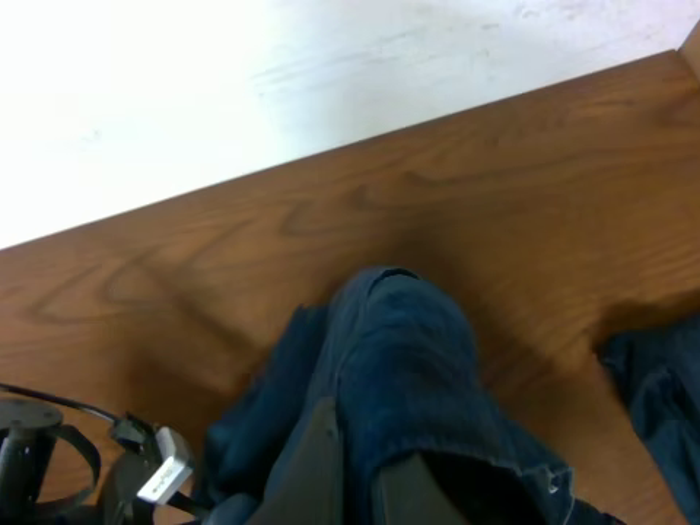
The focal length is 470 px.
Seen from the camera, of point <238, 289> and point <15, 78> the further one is point <238, 289>.
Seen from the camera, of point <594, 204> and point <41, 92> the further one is point <594, 204>.
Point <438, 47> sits 507mm from the camera.
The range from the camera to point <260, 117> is 537mm.
